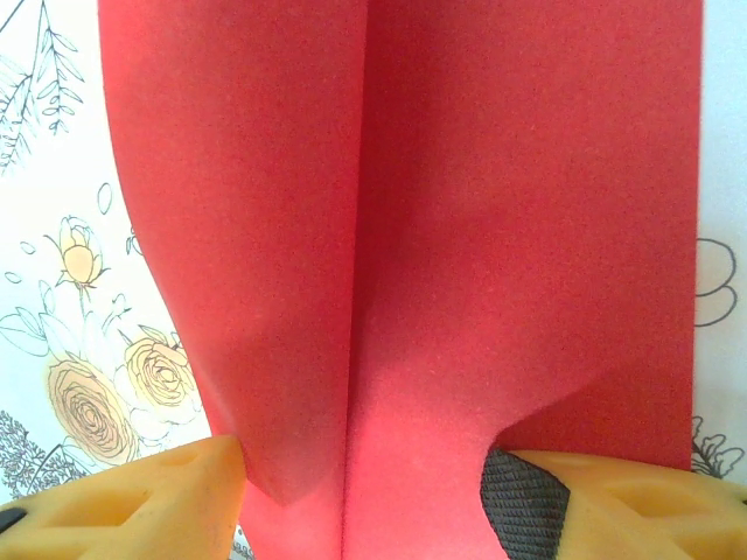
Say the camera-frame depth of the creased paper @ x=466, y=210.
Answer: 6 cm
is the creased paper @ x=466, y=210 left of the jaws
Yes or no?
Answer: no
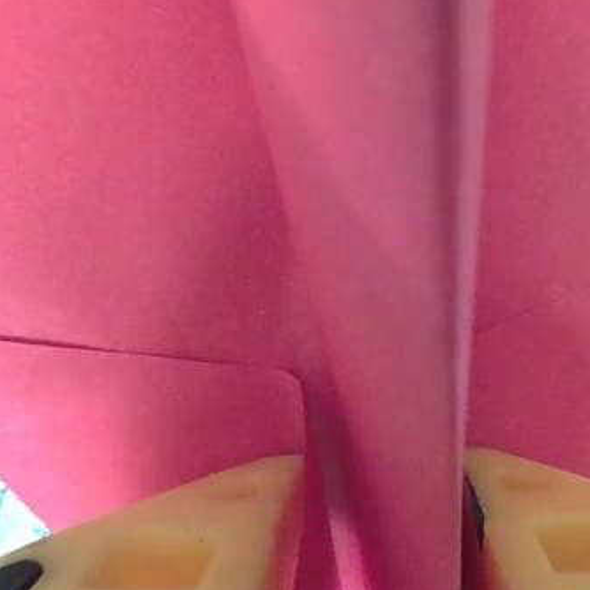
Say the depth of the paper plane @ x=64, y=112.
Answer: 8 cm
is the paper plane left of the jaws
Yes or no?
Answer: yes
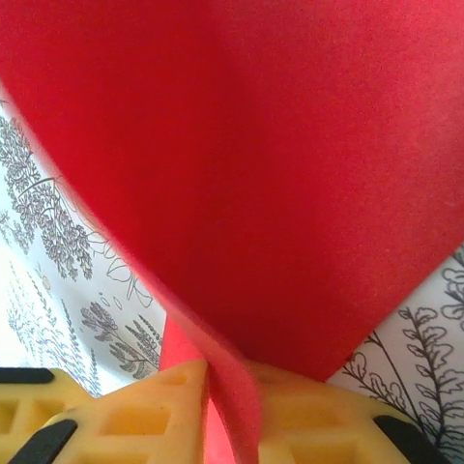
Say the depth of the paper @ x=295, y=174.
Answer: 7 cm
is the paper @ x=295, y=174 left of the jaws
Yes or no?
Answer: no
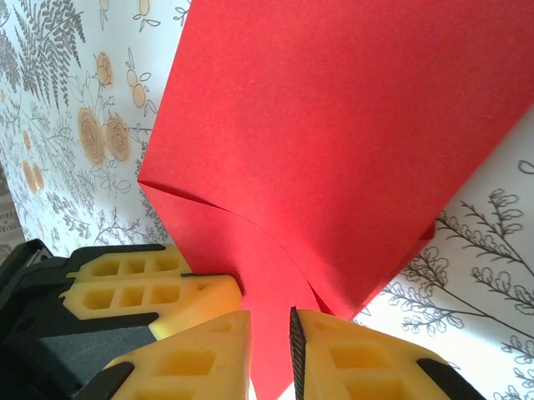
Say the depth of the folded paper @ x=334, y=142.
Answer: 9 cm
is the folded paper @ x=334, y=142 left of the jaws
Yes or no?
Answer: no
